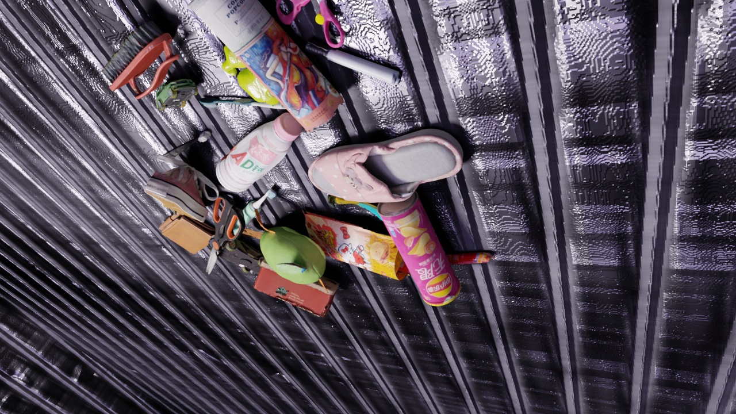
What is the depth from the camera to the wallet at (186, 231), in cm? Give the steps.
Opposite edges: (163, 222), (208, 244)
Real size across the view ≈ 11.4 cm
Size in pixels = √((208 - 163)² + (244 - 222)²) = 50 px
Focal length ≈ 530 px
Distance from the camera = focal length × real size / size in pixels = 530 × 11.4 / 50 = 120.8 cm
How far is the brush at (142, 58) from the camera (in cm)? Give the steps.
Opposite edges: (158, 28), (110, 89)
Real size across the view ≈ 11.5 cm
Size in pixels = √((158 - 110)² + (89 - 28)²) = 78 px
Distance from the camera = focal length × real size / size in pixels = 530 × 11.5 / 78 = 78.1 cm
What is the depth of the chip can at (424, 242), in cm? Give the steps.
Opposite edges: (397, 202), (446, 304)
Real size across the view ≈ 18.8 cm
Size in pixels = √((446 - 397)² + (304 - 202)²) = 113 px
Distance from the camera = focal length × real size / size in pixels = 530 × 18.8 / 113 = 88.2 cm
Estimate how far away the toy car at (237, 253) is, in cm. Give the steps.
Opposite edges: (208, 258), (262, 257)
Real size across the view ≈ 12.1 cm
Size in pixels = √((262 - 208)² + (258 - 257)²) = 54 px
Distance from the camera = focal length × real size / size in pixels = 530 × 12.1 / 54 = 118.8 cm
